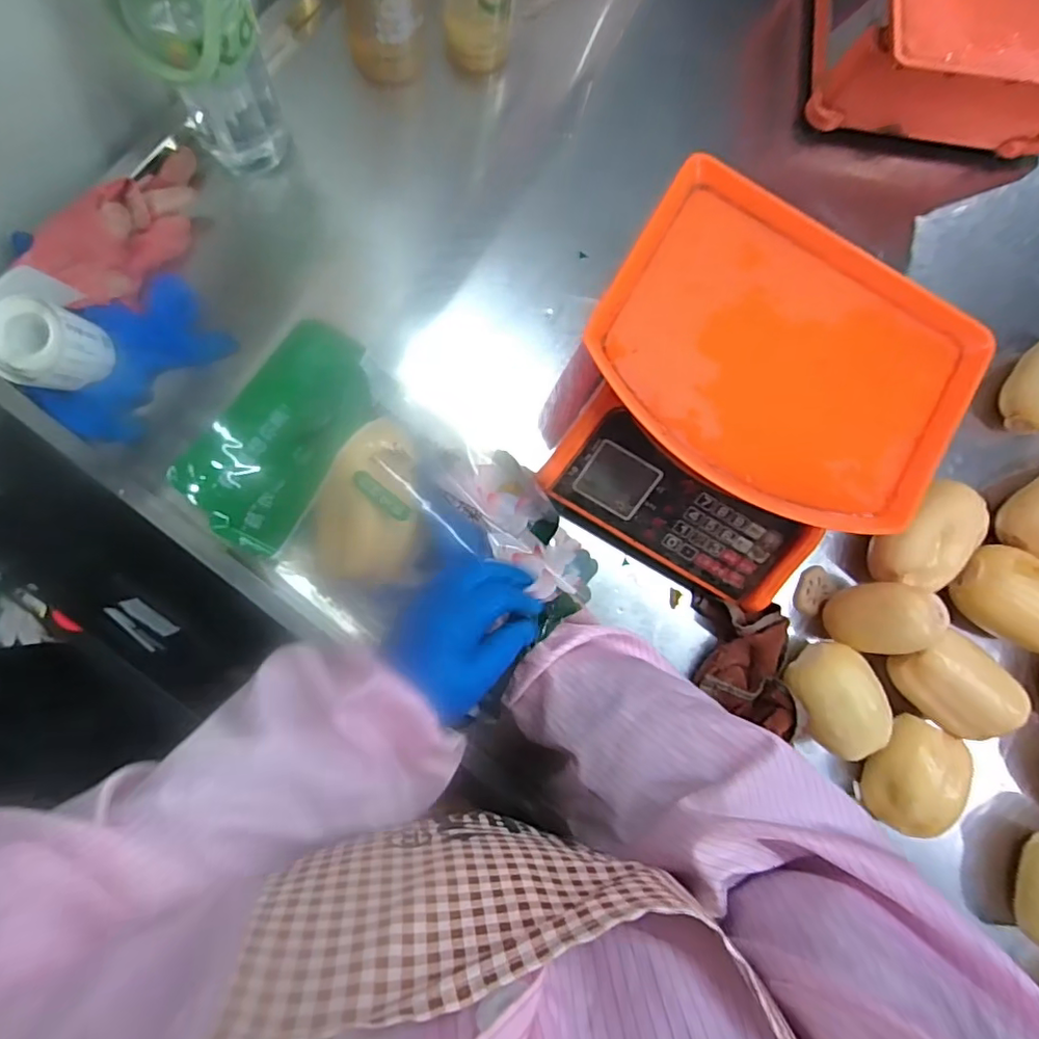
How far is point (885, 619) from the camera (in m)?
0.499
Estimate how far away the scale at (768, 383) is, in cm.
50.4
